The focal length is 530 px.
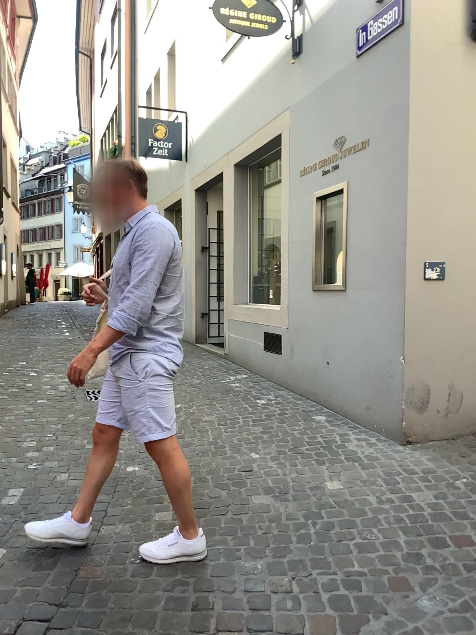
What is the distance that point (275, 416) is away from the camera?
13.9 feet

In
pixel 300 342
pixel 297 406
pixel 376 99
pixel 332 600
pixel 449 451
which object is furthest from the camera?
pixel 300 342

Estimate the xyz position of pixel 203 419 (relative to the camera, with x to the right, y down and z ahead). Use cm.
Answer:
(-29, 84, 427)

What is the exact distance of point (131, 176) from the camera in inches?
85.2

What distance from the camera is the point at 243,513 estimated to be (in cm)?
263

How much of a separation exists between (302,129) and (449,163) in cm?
166

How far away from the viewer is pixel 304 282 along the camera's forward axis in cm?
474

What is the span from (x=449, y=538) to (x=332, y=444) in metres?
1.23

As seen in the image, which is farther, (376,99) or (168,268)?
(376,99)

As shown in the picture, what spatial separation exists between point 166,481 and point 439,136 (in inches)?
109

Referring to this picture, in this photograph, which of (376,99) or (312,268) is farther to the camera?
(312,268)

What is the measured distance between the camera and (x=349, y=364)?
4.10 metres

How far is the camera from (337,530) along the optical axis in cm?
245

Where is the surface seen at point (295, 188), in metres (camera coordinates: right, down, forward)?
(0.52, -1.17, 4.87)

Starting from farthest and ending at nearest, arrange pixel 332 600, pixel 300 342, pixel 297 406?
pixel 300 342 > pixel 297 406 > pixel 332 600

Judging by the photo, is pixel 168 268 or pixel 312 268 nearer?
pixel 168 268

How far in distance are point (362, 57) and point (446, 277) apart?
1.74m

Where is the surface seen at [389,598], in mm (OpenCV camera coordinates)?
(566, 1063, 1985)

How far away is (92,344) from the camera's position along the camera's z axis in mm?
2020

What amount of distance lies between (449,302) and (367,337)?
633 mm

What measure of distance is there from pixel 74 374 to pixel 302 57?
155 inches

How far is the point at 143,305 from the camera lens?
6.70ft

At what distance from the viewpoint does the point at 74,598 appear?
2018 mm
